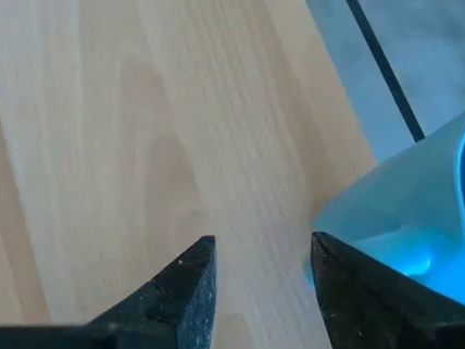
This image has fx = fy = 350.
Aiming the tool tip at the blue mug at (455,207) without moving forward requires 2.1 inches to the right and 0.7 inches up.
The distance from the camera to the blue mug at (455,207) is 3.9 inches.
